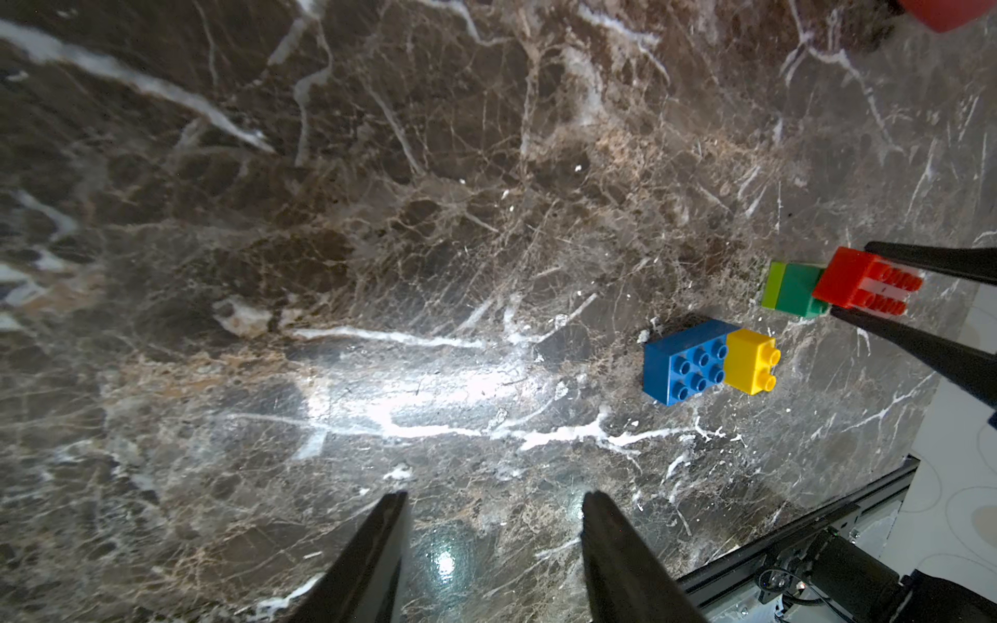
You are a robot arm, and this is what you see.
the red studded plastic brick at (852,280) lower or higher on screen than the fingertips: Higher.
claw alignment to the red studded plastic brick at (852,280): Right by 21.3 cm / up by 1.0 cm.
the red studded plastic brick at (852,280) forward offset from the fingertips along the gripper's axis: 13.1 cm.
